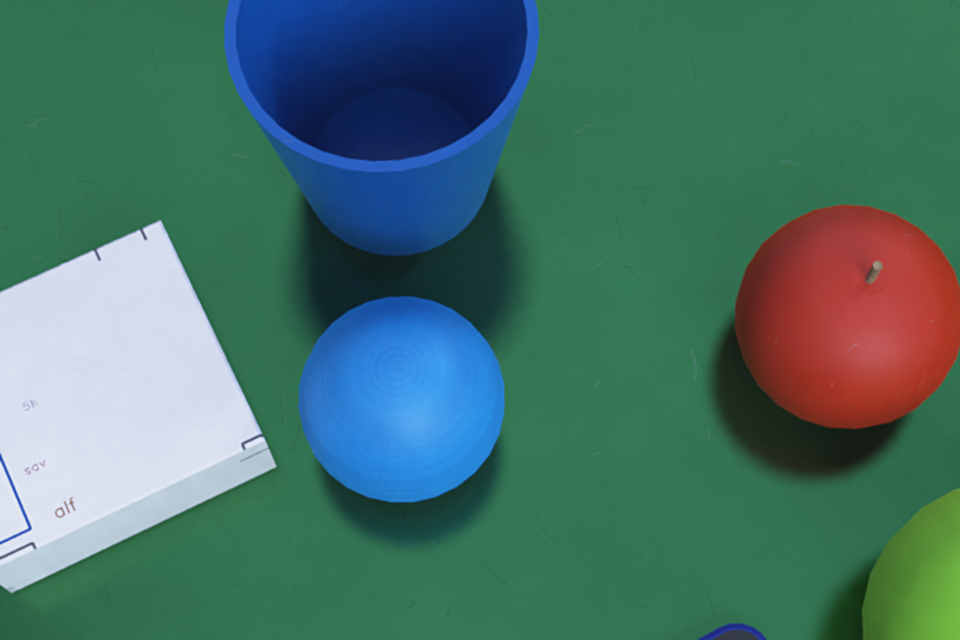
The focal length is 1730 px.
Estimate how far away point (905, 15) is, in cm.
55.0
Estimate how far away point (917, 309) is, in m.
0.457
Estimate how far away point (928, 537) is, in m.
0.435
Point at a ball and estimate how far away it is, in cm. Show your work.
Location: (401, 399)
Edges: (299, 399), (503, 399)
Span in the image = 503 - 299 = 204 px
Actual span ≈ 5.5 cm
Distance = focal length · actual span / span in the image = 1730 · 5.5 / 204 = 46.6 cm
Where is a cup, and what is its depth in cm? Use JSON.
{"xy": [385, 106], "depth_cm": 53.5}
